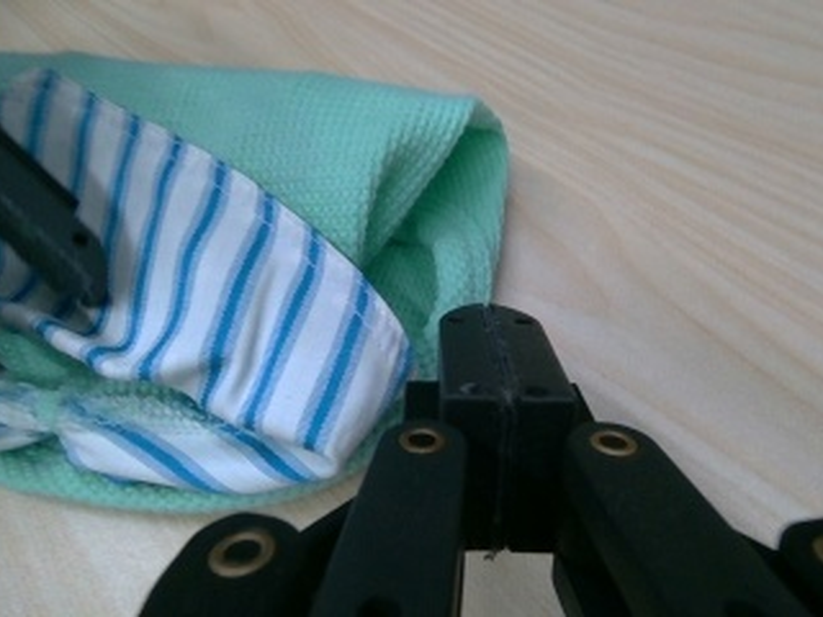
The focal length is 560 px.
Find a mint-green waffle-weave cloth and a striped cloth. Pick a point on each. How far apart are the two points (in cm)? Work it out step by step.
Mint-green waffle-weave cloth: pixel (379, 158), depth ≈ 12.7 cm
Striped cloth: pixel (245, 345), depth ≈ 11.7 cm
Difference across the image ≈ 5.0 cm
Depth difference = 12.7 − 11.7 = 1.0 cm
Total distance = √(difference across the image² + depth difference²) = √(5.0² + 1.0²) = 5.1 cm
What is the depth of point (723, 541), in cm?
5.1
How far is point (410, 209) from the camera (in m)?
0.151
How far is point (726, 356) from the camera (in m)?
0.139
